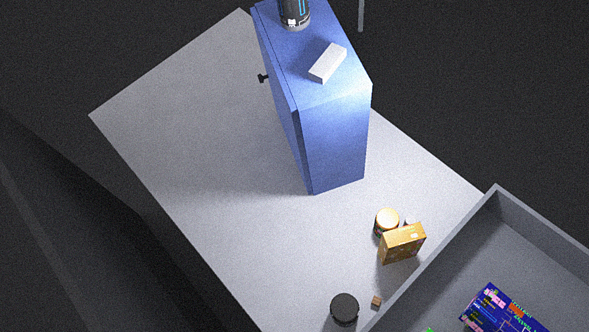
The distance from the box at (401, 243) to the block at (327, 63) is 43 centimeters.
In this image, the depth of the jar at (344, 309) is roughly 94 centimeters.
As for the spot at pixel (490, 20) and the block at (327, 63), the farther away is the spot at pixel (490, 20).
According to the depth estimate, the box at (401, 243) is 92 centimeters from the camera.
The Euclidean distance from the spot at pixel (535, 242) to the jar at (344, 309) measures 52 centimeters.
